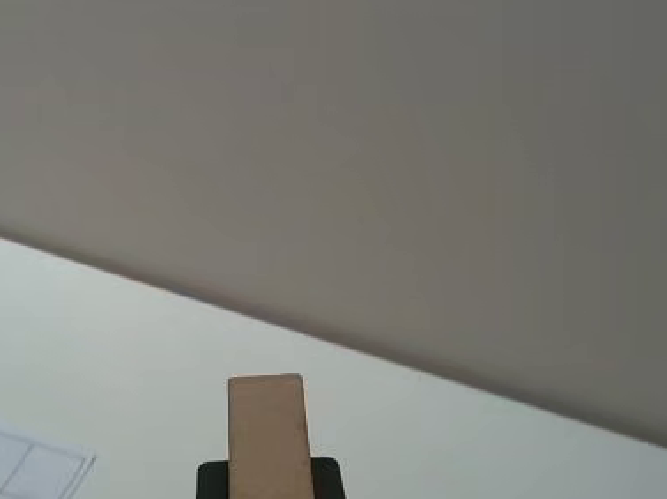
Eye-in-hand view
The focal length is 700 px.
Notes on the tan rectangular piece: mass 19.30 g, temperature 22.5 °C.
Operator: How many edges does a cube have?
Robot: 12 edges
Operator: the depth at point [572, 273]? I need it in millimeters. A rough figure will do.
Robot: 348 mm
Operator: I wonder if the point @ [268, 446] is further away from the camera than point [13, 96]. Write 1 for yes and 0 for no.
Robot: 0
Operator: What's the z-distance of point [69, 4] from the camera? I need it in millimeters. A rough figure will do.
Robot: 346 mm
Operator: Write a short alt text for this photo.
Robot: A tan rectangular piece with dark parts beside it, in front of a pale surface and a plain grey area.
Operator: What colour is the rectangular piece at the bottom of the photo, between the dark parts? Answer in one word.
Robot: Tan
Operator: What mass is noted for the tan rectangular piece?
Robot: 19.30 g
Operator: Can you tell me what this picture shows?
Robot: It shows a tan rectangular piece between dark parts at the bottom, a pale surface with part of a lined sheet at the lower left, and a plain grey area above.
